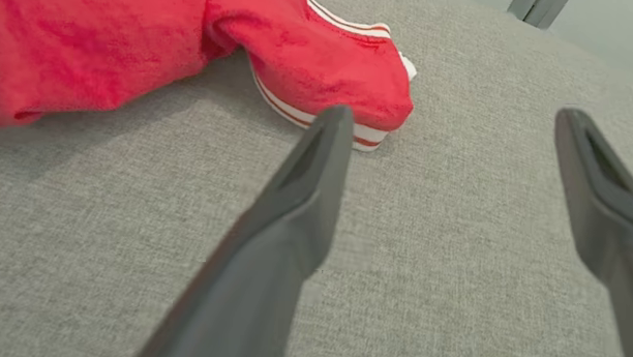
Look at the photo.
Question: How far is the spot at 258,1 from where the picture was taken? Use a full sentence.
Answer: Looking through the camera, the spot at 258,1 is about 229 millimetres away.

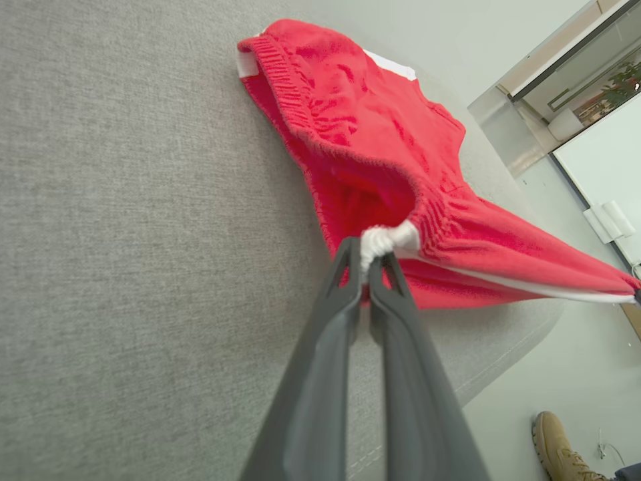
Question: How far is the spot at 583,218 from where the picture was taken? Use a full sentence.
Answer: Looking through the camera, the spot at 583,218 is about 3015 millimetres away.

